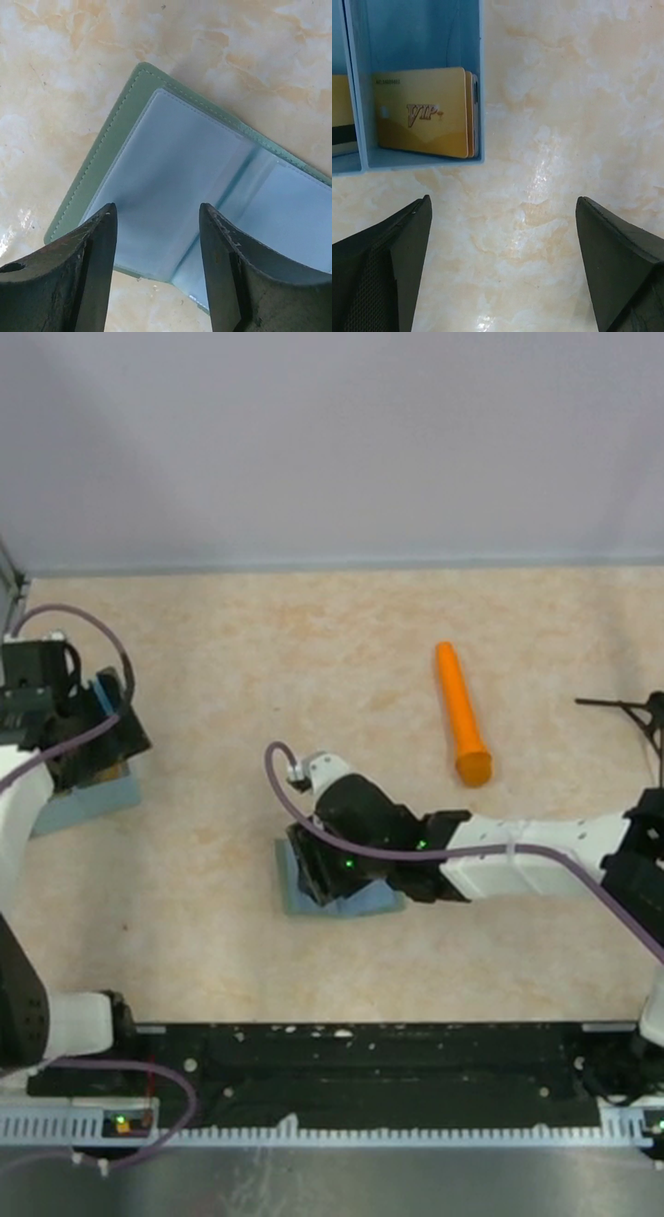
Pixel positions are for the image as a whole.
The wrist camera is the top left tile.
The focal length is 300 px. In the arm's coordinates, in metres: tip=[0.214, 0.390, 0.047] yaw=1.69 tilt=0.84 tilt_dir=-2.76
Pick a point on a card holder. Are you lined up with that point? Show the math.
Card holder: pixel (260, 200)
Spot straight below the gripper: (164, 205)
Gap right in the image ≈ 0.050 m
Gap up in the image ≈ 0.003 m
Image right, in the arm's axes = (cos(yaw), sin(yaw)) = (cos(1.69), sin(1.69)) = (-0.119, 0.993)
Image up, in the arm's axes = (-sin(yaw), cos(yaw)) = (-0.993, -0.119)
Move = gap right × image right + gap up × image up = 0.050 × (-0.119, 0.993) + 0.003 × (-0.993, -0.119) = (-0.009, 0.049) m
New position = tip + move = (0.214, 0.390) + (-0.009, 0.049) = (0.205, 0.439) m
Length of the move = √((-0.009)² + 0.049²) = 0.050 m
Lined up (within 0.02 m)? 0.050 ≥ 0.02, so no
